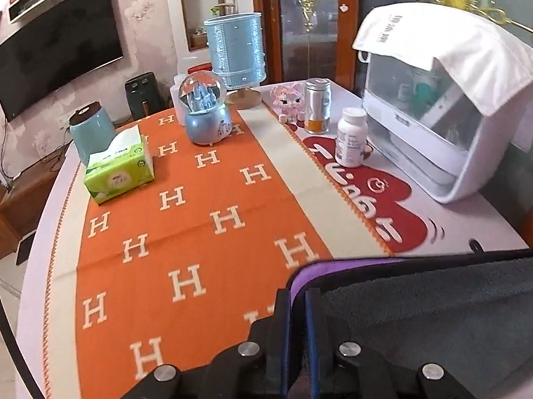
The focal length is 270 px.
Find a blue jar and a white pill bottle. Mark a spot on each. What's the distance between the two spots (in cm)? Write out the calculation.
Blue jar: at (91, 130), depth: about 44.8 cm
White pill bottle: at (352, 137), depth: about 41.4 cm
Difference across the image: about 55.4 cm
Depth difference = 44.8 - 41.4 = 3.4 cm
Total distance = sqrt(difference across the image^2 + depth difference^2) = sqrt(55.4^2 + 3.4^2) = 55.5 cm
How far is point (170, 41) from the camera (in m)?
1.385
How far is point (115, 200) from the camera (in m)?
0.427
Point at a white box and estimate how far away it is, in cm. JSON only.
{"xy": [447, 108], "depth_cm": 30.3}
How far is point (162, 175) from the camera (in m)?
0.465
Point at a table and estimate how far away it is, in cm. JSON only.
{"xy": [464, 213], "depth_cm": 38.7}
